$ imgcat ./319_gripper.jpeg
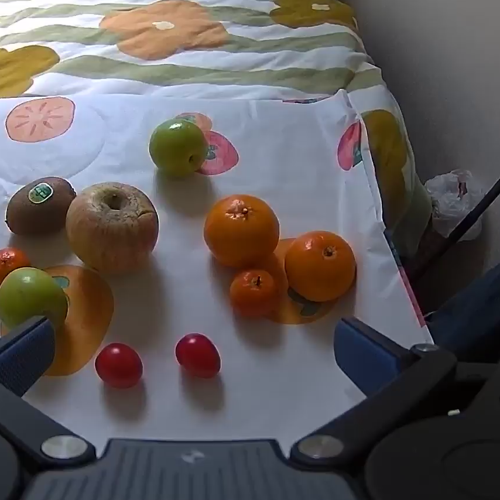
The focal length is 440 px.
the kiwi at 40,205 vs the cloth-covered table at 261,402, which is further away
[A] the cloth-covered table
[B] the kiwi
[B] the kiwi
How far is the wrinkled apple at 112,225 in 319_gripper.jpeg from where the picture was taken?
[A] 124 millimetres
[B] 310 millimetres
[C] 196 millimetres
[B] 310 millimetres
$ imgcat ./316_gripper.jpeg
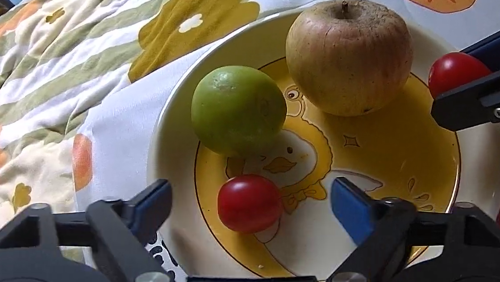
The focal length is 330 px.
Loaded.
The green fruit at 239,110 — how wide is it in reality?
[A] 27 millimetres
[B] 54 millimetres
[B] 54 millimetres
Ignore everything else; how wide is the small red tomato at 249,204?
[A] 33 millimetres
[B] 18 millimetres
[A] 33 millimetres
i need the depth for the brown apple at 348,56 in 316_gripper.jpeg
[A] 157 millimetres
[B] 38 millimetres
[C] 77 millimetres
[A] 157 millimetres
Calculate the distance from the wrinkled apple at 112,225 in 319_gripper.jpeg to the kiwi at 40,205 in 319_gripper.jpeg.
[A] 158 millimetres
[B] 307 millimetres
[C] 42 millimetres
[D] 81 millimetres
[D] 81 millimetres
